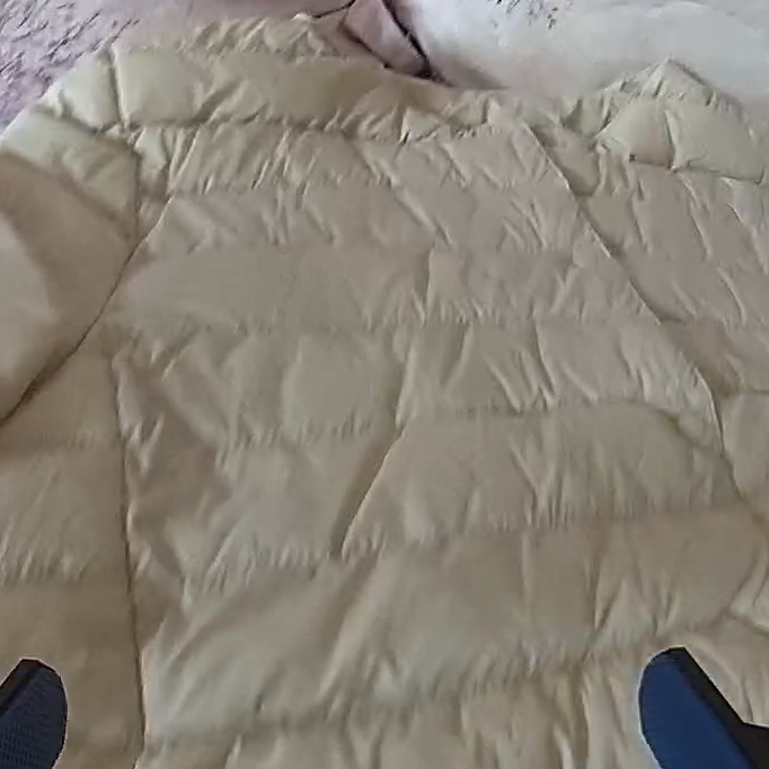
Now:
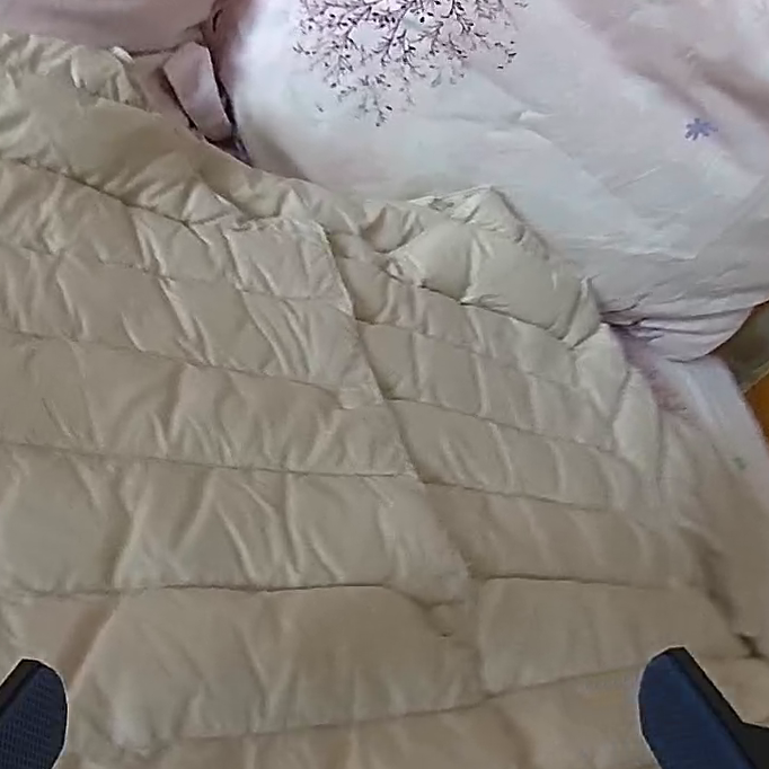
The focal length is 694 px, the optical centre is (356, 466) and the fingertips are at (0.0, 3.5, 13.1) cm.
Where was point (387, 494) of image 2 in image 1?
[626, 330]
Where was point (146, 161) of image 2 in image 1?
[355, 99]
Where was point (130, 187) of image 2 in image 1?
[347, 123]
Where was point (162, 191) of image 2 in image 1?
[377, 120]
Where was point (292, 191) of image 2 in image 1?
[492, 99]
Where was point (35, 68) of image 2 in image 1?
[234, 45]
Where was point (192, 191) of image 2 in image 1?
[403, 115]
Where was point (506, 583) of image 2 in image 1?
[748, 399]
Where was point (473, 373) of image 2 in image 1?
[694, 228]
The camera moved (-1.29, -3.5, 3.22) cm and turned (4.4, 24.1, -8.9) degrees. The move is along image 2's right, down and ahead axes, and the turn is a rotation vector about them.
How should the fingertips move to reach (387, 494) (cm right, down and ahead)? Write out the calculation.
Match in image 1: (626, 330)
Lens distortion: too large to triangulate
Estimated depth ≈ 24.7 cm
Right of the camera = (x - centre x) × depth / focal length = (387 - 356) × 24.7 / 694 = 1.1 cm
Down from the camera = (y - centre y) × depth / focal length = (494 - 466) × 24.7 / 694 = 1.0 cm
From the fingertips = (right, down, depth) - fingertips = (1.1, 1.0, 24.7) - (0.0, 3.5, 13.1) = (1.1, -2.5, 11.6) cm
Would closing now pinch that exact spot? no
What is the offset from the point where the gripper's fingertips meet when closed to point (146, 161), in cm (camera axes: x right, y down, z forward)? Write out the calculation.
Match in image 1: (355, 99)
Lens distortion: too large to triangulate
Estimated depth ≈ 26.1 cm
Right of the camera ≈ -8.8 cm
Down from the camera ≈ -12.8 cm
From the fingertips = (right, down, depth) - fingertips = (-8.8, -12.8, 26.1) - (0.0, 3.5, 13.1) = (-8.8, -16.3, 13.0) cm
Would closing now pinch that exact spot? no
